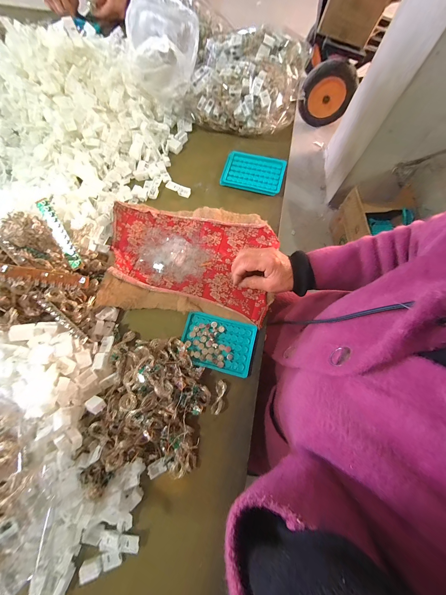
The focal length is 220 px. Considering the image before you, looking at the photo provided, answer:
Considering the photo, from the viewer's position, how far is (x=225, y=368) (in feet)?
1.263

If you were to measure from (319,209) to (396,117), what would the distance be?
502 millimetres

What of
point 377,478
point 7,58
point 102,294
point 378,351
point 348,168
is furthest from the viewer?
point 348,168

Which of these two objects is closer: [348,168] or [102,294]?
[102,294]

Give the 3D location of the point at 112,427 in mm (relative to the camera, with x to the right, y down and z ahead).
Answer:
(-166, 195, 324)

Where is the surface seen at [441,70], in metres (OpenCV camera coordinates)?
(0.721, -0.750, 0.715)

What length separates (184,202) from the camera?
49.2 centimetres

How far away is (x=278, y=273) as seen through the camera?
1.222 feet

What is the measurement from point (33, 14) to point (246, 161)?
89.5cm

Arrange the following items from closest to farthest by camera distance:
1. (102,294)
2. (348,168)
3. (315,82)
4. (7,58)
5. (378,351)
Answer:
(378,351)
(102,294)
(7,58)
(348,168)
(315,82)

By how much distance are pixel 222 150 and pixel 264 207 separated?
0.642ft

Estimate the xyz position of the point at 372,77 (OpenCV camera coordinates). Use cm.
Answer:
(58.3, -85.8, 84.2)

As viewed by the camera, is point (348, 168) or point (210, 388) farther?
point (348, 168)

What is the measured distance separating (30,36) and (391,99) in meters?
1.132

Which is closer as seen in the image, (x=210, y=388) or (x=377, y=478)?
(x=377, y=478)

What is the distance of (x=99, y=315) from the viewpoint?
39.1cm

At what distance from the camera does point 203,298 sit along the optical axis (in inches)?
16.19

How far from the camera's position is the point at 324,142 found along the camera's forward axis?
145.4cm

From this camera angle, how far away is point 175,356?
377mm

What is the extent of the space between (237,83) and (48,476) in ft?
2.509

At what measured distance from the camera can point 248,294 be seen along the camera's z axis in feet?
1.383

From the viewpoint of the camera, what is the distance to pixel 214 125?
535 millimetres

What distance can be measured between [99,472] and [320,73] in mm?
1961
